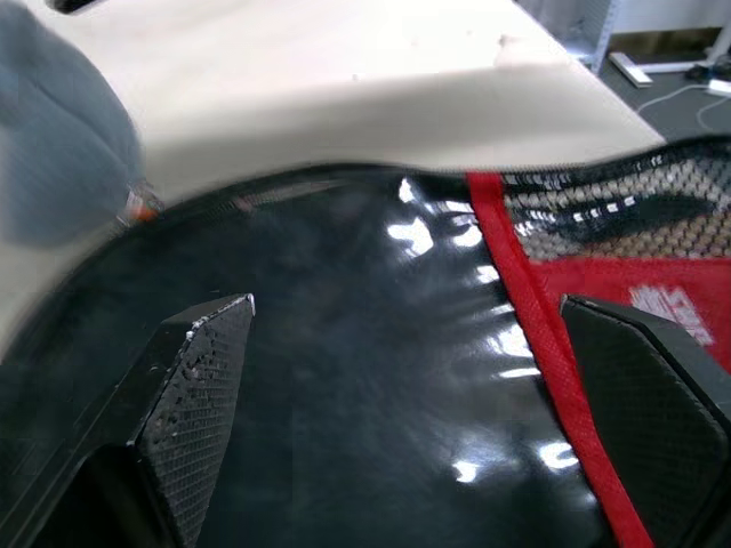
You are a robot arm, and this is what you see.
<question>Checking: how far is pixel (206,345) from my camera right now?</question>
<answer>~7.6 centimetres.</answer>
<question>Depth check: which is nearer the camera, pixel (458,435) or pixel (95,279)?</question>
<answer>Pixel (458,435).</answer>
<question>Roughly how far is pixel (458,435) from pixel (95,279) in the actual scene?</question>
<answer>~12.9 centimetres.</answer>
<question>So how far away from us is pixel (152,512) in this picture?</question>
<answer>~6.0 centimetres.</answer>
<question>How far does pixel (206,345) sit from pixel (467,303)?</question>
<answer>~9.2 centimetres.</answer>
<question>depth check: pixel (446,412) vs pixel (467,303), which is farther</question>
<answer>Pixel (467,303).</answer>
<question>From the camera, how far is pixel (471,356)?</question>
<answer>~13.4 centimetres.</answer>
<question>Distance, pixel (471,356) to pixel (152,512)?</question>
<answer>~9.6 centimetres.</answer>
